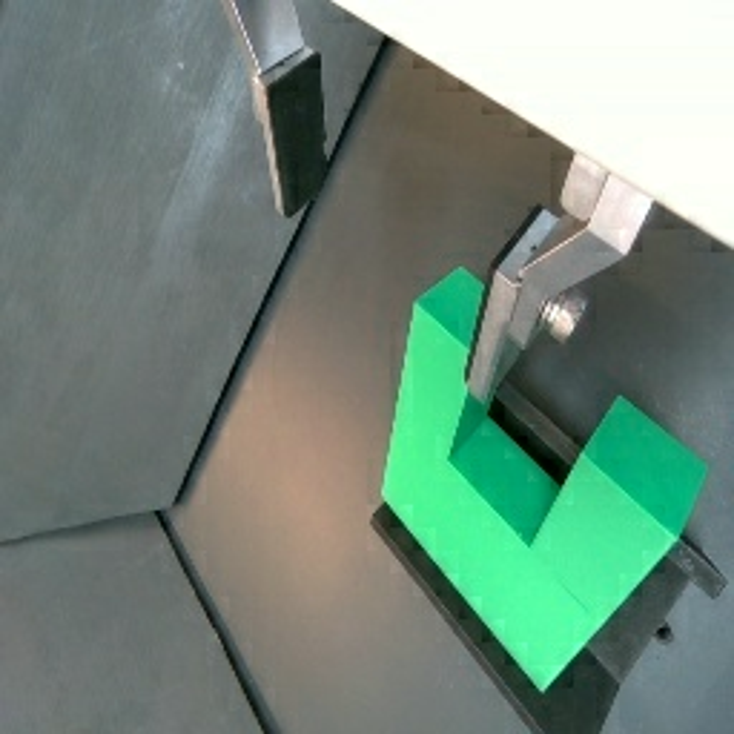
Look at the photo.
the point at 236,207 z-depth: 30.7cm
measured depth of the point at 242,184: 30.4cm
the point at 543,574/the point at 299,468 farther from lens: The point at 299,468
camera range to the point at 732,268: 19.9cm
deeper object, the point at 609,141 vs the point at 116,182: The point at 116,182
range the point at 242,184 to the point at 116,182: 8.3cm
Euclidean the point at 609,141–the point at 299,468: 26.2cm
